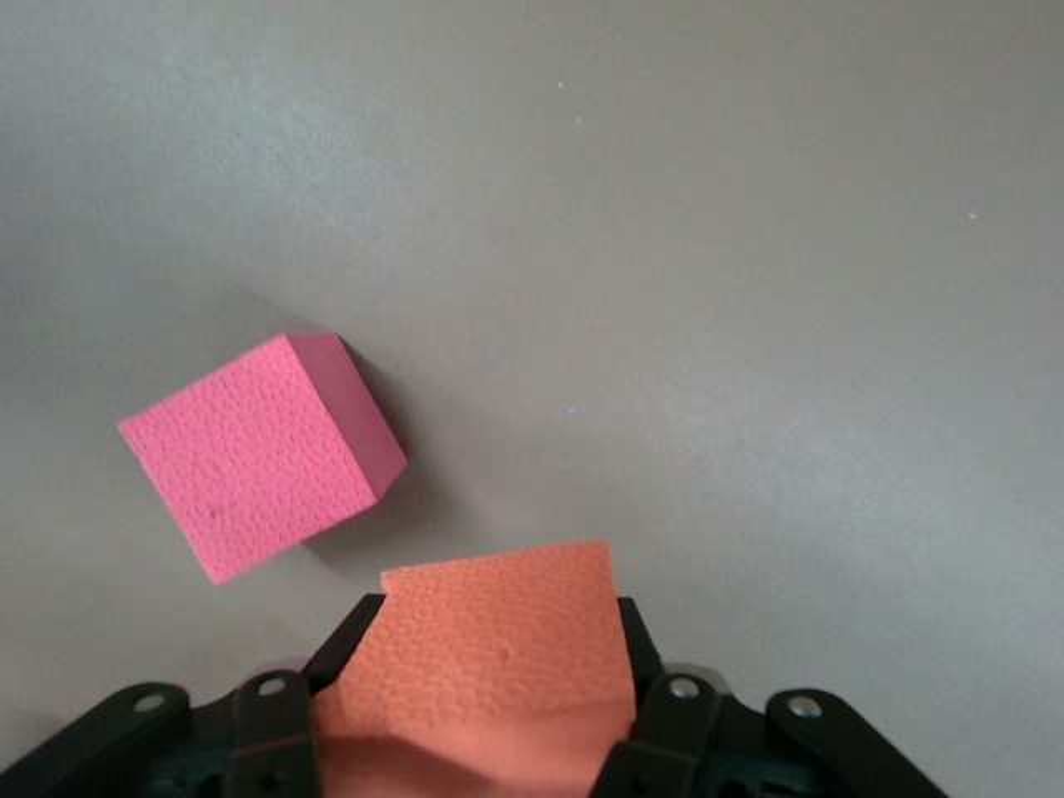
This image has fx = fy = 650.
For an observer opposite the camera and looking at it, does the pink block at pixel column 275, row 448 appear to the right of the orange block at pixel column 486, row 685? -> Yes
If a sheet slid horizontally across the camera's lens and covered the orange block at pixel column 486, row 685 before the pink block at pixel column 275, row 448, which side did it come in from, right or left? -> Right
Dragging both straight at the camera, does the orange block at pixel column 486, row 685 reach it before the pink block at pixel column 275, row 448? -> Yes
